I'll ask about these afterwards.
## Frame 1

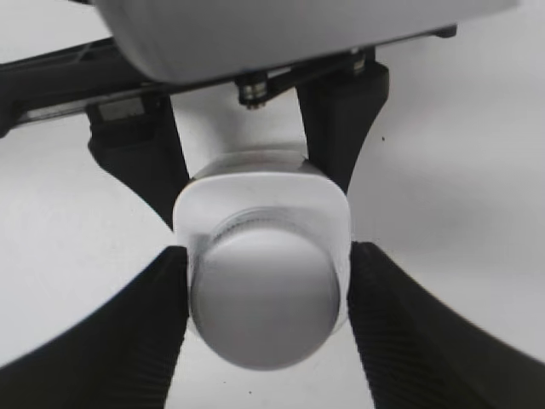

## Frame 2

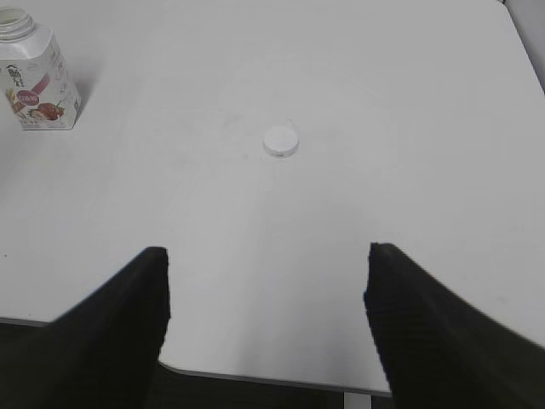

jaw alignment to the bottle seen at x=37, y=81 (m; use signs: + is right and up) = [-0.215, +0.001]
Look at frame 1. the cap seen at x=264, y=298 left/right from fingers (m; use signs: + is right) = -0.002
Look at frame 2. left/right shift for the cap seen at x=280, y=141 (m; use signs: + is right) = +0.017
